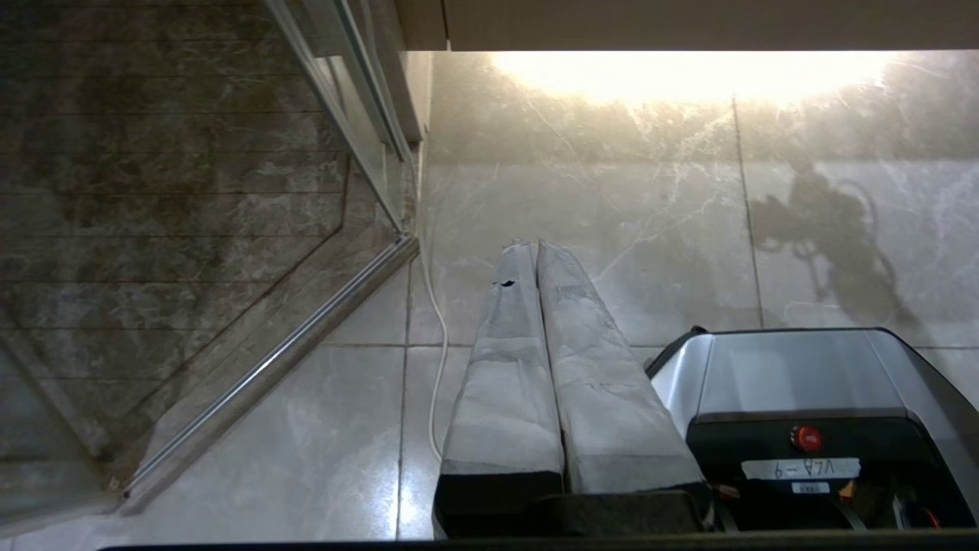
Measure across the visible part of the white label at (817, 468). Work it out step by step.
Real span ≈ 12.7 cm
Edges: (743, 470), (860, 467)
Span in the image = √((860 − 743)² + (470 − 467)²) = 117 px
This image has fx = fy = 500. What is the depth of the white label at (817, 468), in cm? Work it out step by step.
Depth = focal length × real span ÷ span in the image = 500 × 12.7 ÷ 117 = 54.3 cm
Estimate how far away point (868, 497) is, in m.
0.550
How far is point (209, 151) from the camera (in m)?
0.877
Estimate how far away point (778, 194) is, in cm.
86.8
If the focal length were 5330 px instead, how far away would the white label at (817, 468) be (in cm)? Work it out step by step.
Depth = focal length × real span ÷ span in the image = 5330 × 12.7 ÷ 117 = 578.6 cm
